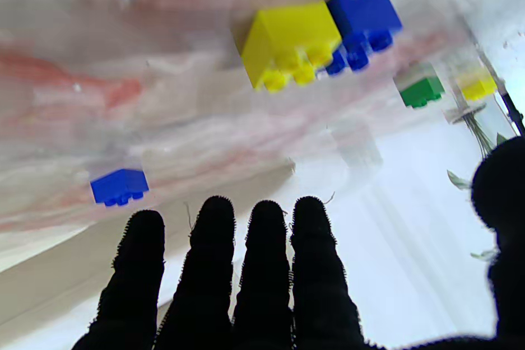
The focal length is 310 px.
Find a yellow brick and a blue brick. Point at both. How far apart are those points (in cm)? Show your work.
Yellow brick: at (294, 35), depth ≈ 12.1 cm
Blue brick: at (120, 186), depth ≈ 24.7 cm
Difference across the image ≈ 14.1 cm
Depth difference = 24.7 − 12.1 = 12.6 cm
Straight-line distance = √(difference across the image² + depth difference²) = √(14.1² + 12.6²) = 18.9 cm
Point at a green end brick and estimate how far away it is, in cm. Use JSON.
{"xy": [426, 91], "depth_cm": 32.6}
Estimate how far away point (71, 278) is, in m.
0.386
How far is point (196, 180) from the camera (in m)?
0.404
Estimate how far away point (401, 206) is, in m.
0.669
